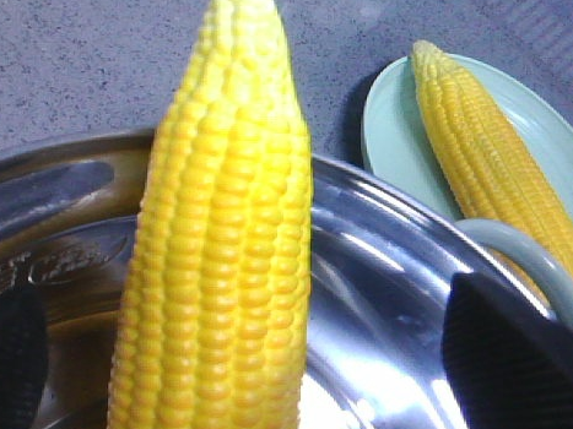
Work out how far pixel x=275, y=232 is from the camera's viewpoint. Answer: 5.3 inches
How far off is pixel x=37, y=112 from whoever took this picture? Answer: 11.5 inches
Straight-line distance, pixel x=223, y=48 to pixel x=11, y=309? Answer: 2.8 inches
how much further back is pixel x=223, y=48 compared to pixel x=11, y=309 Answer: 1.4 inches
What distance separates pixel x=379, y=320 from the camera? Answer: 7.9 inches
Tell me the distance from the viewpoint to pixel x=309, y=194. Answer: 5.6 inches
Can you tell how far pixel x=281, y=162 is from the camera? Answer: 5.3 inches
